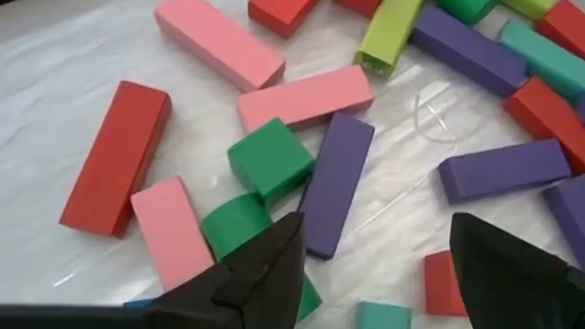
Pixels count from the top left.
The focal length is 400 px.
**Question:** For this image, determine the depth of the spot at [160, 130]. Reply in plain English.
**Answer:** 21.5 cm from the camera.

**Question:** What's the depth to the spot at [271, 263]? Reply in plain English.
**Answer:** Roughly 7.6 cm.

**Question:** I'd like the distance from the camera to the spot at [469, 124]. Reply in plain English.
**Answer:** Maybe 23.9 cm.

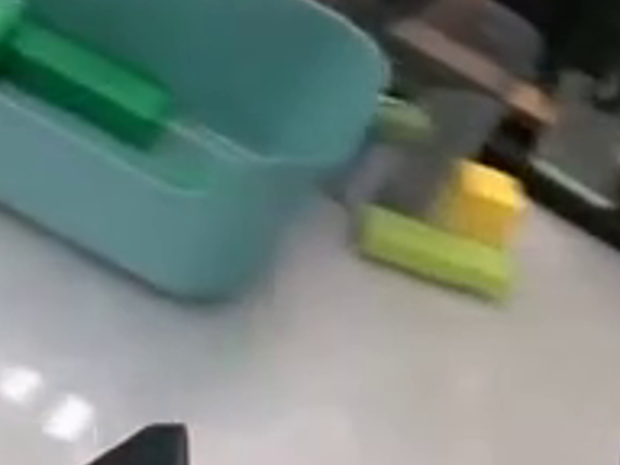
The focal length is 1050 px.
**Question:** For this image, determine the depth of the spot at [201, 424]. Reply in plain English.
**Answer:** 34.2 cm from the camera.

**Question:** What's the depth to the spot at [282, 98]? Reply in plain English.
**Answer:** Roughly 46.3 cm.

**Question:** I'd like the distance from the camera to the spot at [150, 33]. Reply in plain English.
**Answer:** Maybe 46.6 cm.

